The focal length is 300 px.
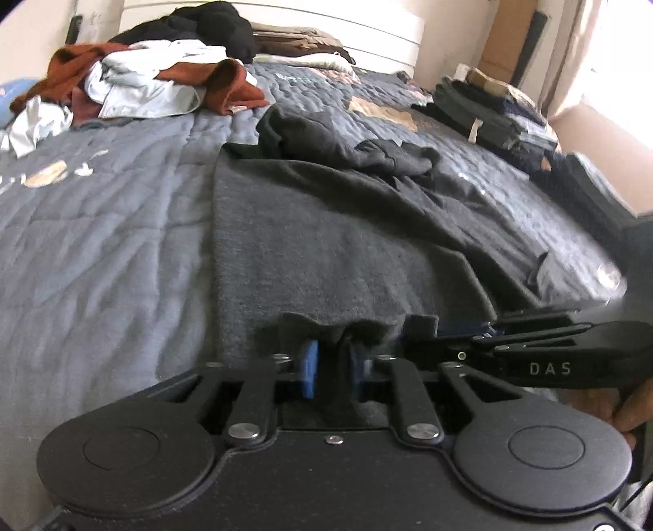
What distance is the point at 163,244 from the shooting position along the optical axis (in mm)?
189

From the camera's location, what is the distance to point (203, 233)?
0.679 ft

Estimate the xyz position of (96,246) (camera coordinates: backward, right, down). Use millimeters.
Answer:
(-168, -171, -19)

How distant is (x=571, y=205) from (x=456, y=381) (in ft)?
2.295

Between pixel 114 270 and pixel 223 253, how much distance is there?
78 millimetres

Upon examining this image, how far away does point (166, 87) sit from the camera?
0.373 m

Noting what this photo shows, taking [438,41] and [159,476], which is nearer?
[159,476]

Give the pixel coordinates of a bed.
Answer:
[102,228]

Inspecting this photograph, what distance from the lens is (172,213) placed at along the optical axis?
0.707 ft

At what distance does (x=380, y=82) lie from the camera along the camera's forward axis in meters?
1.204

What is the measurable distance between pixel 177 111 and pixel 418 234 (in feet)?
1.333

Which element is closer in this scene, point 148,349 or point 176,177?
point 148,349

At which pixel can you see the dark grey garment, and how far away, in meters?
(326, 245), 0.227 meters

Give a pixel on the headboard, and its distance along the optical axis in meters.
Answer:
[367, 30], 1.232 meters

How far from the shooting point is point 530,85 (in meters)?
1.327

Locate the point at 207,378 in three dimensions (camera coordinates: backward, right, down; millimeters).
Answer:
(-83, -39, 32)

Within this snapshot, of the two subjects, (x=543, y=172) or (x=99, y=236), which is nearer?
(x=99, y=236)

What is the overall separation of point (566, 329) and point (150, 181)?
0.339 metres

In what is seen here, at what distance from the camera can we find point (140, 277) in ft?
0.539

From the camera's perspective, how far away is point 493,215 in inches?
14.47
